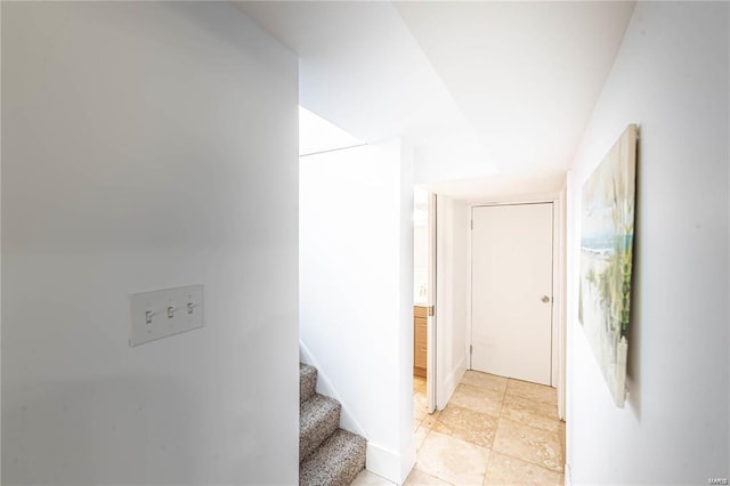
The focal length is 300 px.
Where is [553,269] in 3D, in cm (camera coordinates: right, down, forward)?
(200, 28, 314)

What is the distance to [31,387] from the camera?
1.75 ft

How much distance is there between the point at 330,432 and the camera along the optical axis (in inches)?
79.7

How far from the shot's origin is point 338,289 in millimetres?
2133

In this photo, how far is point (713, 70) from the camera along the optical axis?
396 mm

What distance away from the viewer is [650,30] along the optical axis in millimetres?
625

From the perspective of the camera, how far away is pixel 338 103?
1.38 metres

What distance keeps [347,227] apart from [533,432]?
7.38 ft

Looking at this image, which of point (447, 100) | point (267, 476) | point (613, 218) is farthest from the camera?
point (447, 100)

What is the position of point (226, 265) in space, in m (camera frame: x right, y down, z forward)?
(-0.41, 0.07, 0.87)

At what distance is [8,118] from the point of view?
0.51 metres

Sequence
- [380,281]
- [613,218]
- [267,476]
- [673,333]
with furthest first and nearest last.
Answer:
[380,281], [267,476], [613,218], [673,333]

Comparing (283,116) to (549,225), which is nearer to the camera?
(283,116)

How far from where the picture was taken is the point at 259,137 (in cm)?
96

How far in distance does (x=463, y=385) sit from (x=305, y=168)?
2.79 meters

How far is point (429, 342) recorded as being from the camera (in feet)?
8.90

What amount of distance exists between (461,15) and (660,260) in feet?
2.50

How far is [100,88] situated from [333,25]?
64 cm

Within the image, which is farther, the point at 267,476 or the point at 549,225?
the point at 549,225

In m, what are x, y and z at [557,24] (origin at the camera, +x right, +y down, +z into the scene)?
(0.54, -0.61, 0.83)

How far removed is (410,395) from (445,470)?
0.56m

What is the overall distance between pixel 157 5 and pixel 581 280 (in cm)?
172

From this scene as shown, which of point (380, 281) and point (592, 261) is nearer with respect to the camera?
point (592, 261)
